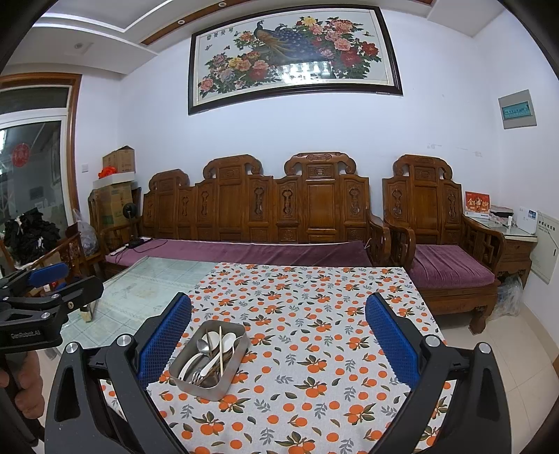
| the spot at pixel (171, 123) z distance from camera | 169 centimeters |
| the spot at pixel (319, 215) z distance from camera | 150 centimeters |
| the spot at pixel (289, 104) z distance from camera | 143 centimeters |
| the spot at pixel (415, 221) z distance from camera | 133 centimeters |
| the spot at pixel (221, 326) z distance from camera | 52 centimeters |
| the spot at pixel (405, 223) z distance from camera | 135 centimeters |
